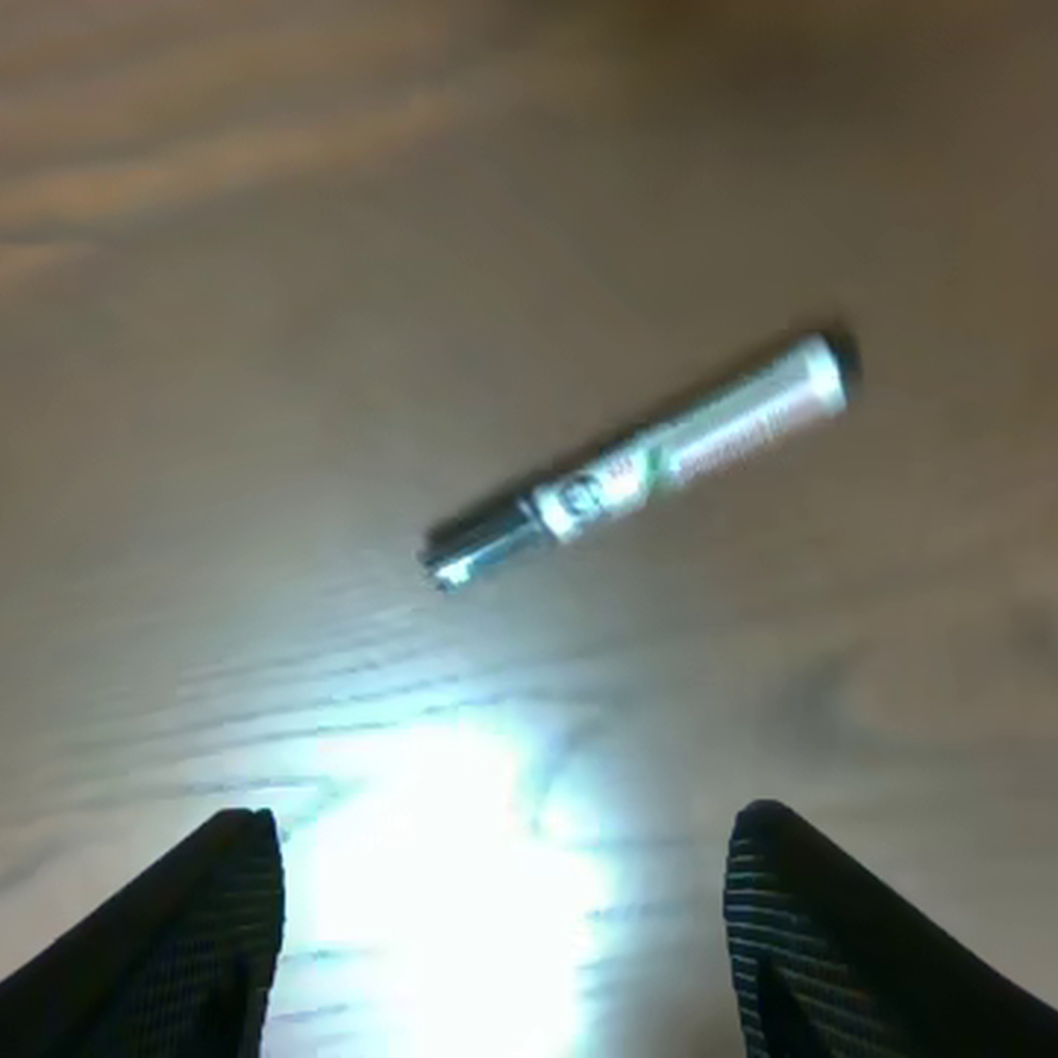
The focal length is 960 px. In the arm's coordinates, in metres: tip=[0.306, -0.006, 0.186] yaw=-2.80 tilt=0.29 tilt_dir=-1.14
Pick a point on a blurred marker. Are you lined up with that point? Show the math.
Blurred marker: pixel (639, 465)
Spot straight below the gripper: (517, 556)
Offset right in the image ≈ 0.035 m
Offset up in the image ≈ 0.028 m
Image right, in the arm's axes = (cos(yaw), sin(yaw)) = (cos(-2.80), sin(-2.80)) = (-0.942, -0.335)
Image up, in the arm's axes = (-sin(yaw), cos(yaw)) = (0.335, -0.942)
Move = offset right × image right + offset up × image up = 0.035 × (-0.942, -0.335) + 0.028 × (0.335, -0.942) = (-0.024, -0.038) m
Target = tip + move = (0.306, -0.006) + (-0.024, -0.038) = (0.282, -0.044) m
Distance to move = √((-0.024)² + (-0.038)²) = 0.045 m
Lined up (within 0.02 m)? 0.045 ≥ 0.02, so no
